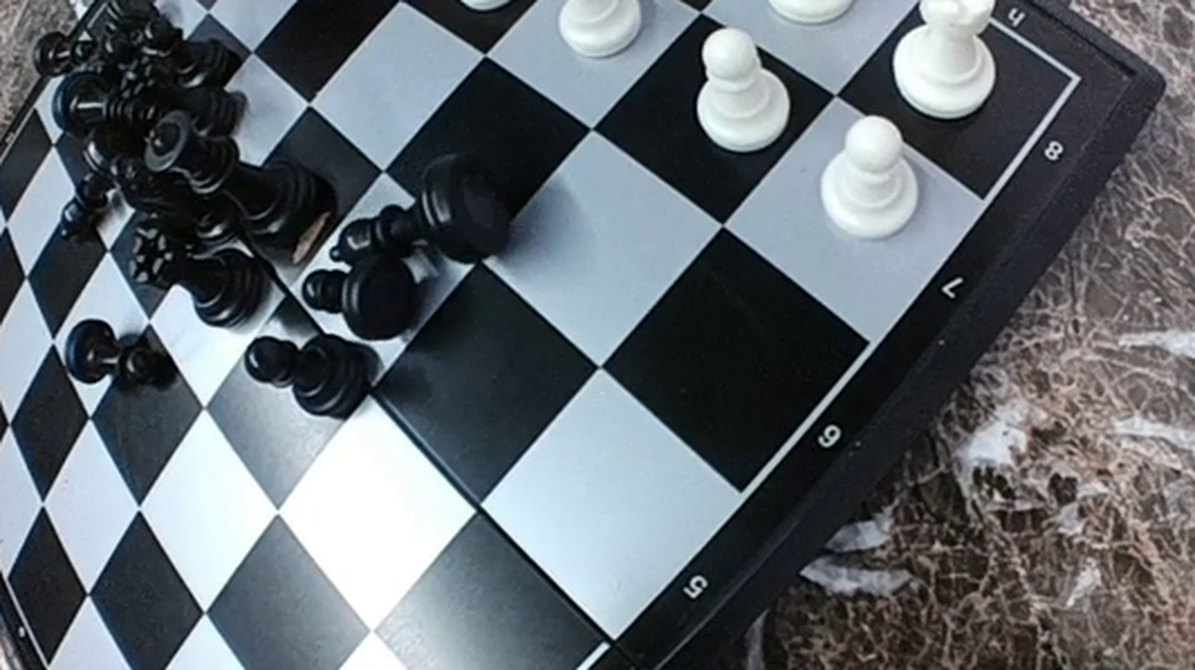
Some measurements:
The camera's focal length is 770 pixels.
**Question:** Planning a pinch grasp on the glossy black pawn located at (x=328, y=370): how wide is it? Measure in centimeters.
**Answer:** about 1.3 centimeters

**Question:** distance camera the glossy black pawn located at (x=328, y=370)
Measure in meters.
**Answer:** about 0.135 meters

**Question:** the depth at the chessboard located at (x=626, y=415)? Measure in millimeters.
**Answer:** about 126 millimeters

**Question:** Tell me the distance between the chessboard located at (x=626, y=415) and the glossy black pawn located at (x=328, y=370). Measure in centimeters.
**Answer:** about 5.6 centimeters

